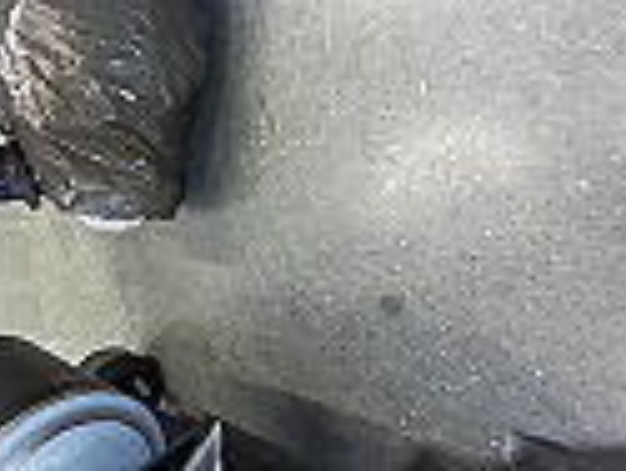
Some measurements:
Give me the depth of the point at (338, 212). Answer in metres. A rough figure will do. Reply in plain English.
Measured from the camera, the point at (338, 212) is 0.43 m away.
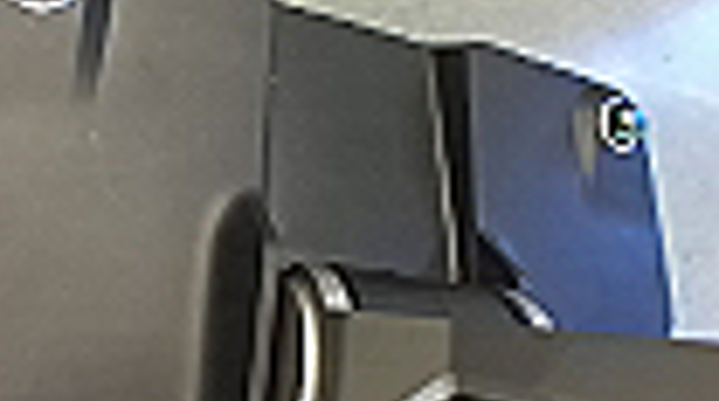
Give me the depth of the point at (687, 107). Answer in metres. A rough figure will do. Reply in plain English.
Measured from the camera, the point at (687, 107) is 1.17 m away.
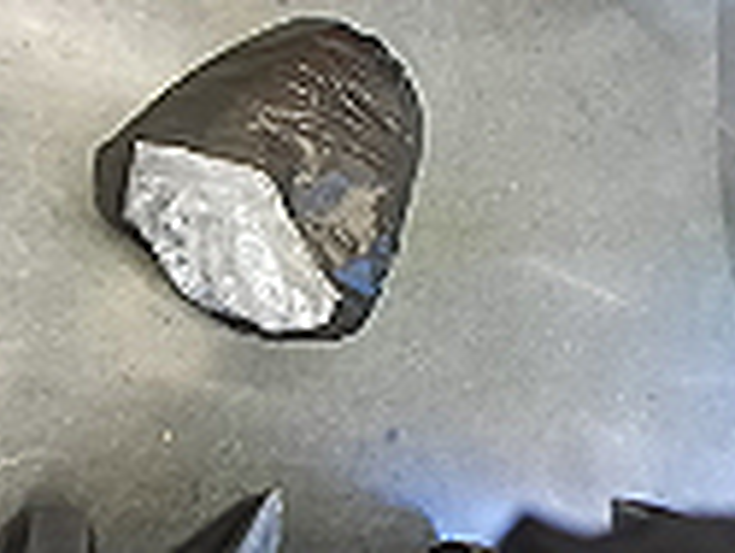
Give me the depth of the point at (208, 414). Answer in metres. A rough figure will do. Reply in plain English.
Measured from the camera, the point at (208, 414) is 0.65 m away.
